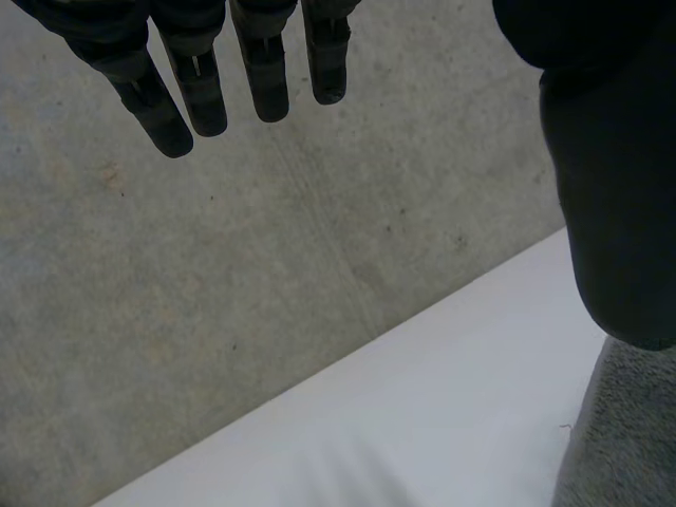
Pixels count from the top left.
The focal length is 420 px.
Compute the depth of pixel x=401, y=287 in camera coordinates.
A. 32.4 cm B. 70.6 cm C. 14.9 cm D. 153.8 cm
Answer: B
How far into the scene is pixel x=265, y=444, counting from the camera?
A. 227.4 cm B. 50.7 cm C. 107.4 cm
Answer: B
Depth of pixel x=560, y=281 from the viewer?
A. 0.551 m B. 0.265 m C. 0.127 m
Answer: A
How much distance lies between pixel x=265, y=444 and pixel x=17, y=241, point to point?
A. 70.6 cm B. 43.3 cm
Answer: B
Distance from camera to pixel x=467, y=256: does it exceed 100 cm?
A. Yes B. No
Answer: B
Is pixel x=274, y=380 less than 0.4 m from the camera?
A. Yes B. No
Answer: B
